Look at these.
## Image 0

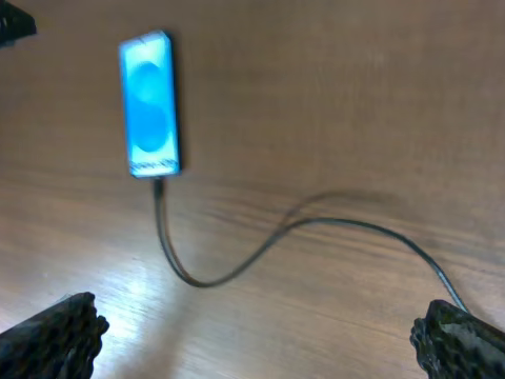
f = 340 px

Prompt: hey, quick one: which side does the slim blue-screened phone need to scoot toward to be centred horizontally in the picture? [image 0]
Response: right

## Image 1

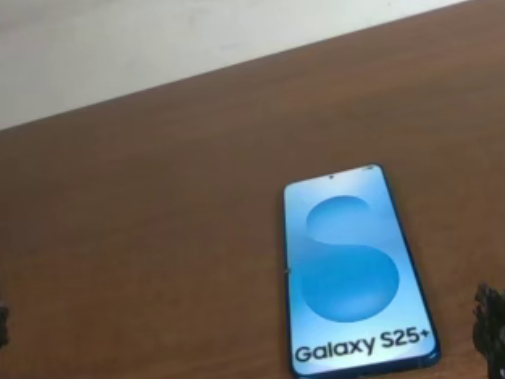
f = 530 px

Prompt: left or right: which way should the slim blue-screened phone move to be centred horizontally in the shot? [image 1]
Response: left

